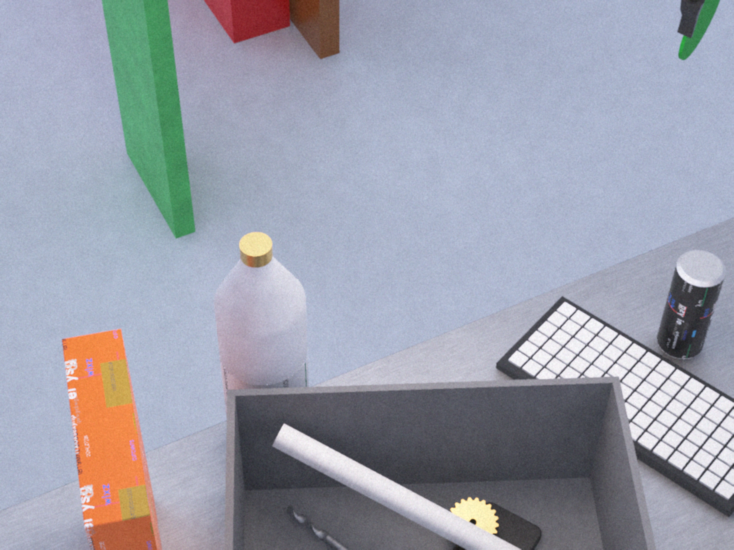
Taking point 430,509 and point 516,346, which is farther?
point 516,346

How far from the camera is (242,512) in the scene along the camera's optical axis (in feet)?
4.565

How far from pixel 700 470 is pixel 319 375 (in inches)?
45.29

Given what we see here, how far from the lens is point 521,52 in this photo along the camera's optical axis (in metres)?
3.128

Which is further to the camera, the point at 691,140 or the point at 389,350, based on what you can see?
the point at 691,140

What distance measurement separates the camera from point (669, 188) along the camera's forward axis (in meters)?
2.845

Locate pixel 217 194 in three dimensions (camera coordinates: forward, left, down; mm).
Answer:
(2819, 306, -165)

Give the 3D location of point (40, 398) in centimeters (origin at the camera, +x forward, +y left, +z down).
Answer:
(247.4, 58.5, 22.2)

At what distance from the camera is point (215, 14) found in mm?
3184

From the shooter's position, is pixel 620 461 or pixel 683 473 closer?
pixel 620 461

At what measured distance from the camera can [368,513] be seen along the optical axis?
1.429m

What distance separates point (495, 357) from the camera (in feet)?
5.150

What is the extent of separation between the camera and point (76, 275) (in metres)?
2.669

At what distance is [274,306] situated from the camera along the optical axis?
4.211 feet

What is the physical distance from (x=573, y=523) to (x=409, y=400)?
234 mm

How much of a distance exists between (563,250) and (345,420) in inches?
56.69

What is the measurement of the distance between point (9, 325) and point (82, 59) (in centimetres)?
77.0

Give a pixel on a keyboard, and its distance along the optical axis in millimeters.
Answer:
(654, 395), 1516 millimeters
